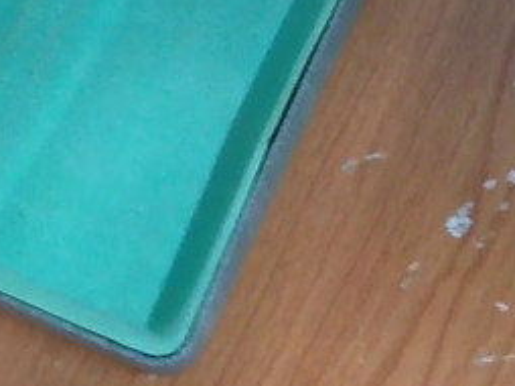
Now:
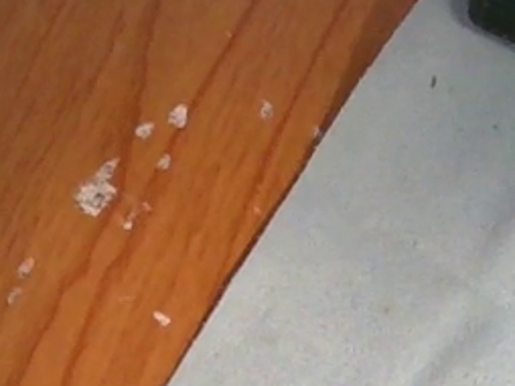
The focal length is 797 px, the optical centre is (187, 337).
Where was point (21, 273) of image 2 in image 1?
[410, 270]
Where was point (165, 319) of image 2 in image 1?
[503, 307]
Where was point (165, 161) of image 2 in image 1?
[504, 206]
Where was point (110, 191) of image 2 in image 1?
[468, 223]
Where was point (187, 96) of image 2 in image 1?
out of view
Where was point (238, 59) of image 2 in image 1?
out of view
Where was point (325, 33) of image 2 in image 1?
out of view
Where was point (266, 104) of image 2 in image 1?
out of view
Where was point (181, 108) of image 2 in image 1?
out of view
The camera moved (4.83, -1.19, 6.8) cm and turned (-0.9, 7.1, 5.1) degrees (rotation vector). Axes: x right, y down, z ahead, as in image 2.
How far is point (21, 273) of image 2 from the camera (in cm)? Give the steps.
Same point in image 1: (410, 270)
Lens distortion: small
Corrected for the turn = (410, 270) rotated by (0.9, -7.1, -5.1) degrees = (300, 244)
Disparity in x = 300 - 21 = 279 px
Pixels from centre = 300 - 187 = 113 px
Depth = (focal length × move right - pixels from centre × move ahead) / disparity = (797 × 4.83 - 113 × 6.8) / 279 = (3849.51 - 768.4) / 279 = 3081.11 / 279 = 11.0 cm
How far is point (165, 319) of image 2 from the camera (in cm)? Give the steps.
Same point in image 1: (503, 307)
Lens distortion: small
Corrected for the turn = (503, 307) rotated by (0.9, -7.1, -5.1) degrees = (390, 273)
Disparity in x = 390 - 165 = 225 px
Pixels from centre = 390 - 187 = 203 px
Depth = (focal length × move right - pixels from centre × move ahead) / disparity = (797 × 4.83 - 203 × 6.8) / 225 = (3849.51 - 1380.4) / 225 = 2469.11 / 225 = 11.0 cm
